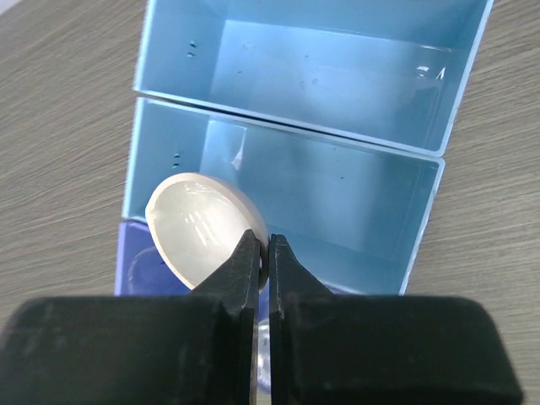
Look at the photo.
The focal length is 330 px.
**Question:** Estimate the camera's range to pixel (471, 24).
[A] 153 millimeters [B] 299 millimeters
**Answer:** [A]

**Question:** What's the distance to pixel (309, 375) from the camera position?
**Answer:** 30 millimeters

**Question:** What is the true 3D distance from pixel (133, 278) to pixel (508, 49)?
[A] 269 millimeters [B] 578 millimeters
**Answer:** [A]

